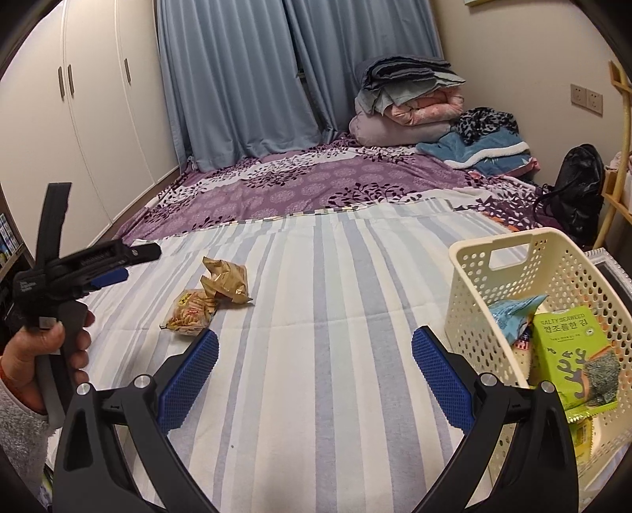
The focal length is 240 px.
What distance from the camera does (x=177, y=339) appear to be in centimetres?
30.5

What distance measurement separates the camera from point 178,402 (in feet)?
0.219

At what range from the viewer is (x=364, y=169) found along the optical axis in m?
0.977

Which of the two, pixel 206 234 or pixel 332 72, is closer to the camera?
pixel 206 234

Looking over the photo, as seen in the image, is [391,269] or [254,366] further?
[391,269]

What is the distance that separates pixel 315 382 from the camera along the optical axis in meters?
0.231

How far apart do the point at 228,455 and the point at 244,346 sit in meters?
0.141

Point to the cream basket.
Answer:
[474,276]

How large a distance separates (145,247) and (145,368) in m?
0.202

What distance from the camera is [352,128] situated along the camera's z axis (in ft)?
4.319

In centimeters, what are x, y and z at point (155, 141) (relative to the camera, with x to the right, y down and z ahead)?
(-96.1, -71.2, 110.0)

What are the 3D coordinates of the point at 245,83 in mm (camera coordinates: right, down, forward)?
(-422, -1072, 1139)

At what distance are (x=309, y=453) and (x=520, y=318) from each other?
24.1 cm

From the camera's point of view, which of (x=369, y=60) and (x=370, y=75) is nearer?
(x=370, y=75)

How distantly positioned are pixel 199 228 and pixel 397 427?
82.9cm

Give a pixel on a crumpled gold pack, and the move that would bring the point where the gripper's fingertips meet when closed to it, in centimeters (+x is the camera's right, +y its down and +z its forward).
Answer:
(227, 282), offset (-12.5, -0.5, 19.8)

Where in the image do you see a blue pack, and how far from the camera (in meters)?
(514,316), 0.175 meters

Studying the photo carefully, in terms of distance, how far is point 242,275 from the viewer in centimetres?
38.3

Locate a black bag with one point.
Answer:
[581, 186]

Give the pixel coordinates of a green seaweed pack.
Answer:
(569, 359)

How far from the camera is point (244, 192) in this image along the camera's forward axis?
0.974 metres

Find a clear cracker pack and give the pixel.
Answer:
[192,314]

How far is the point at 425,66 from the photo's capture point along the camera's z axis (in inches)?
32.89
